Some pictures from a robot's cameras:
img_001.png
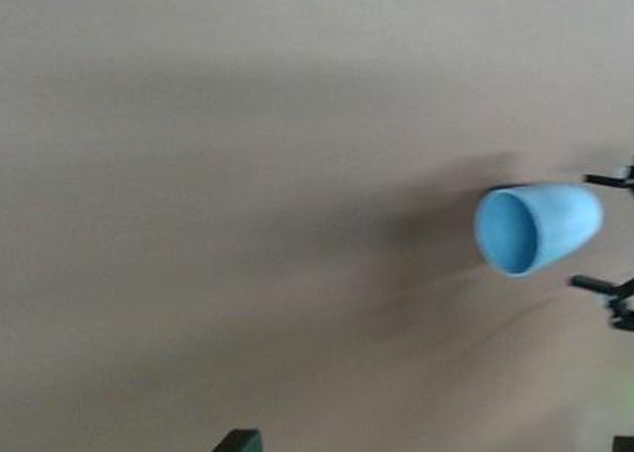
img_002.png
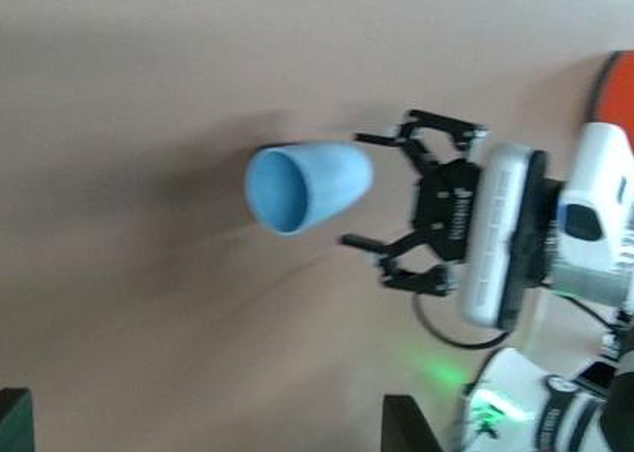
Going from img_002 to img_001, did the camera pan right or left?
Left
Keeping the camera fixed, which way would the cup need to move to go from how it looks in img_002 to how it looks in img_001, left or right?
Right
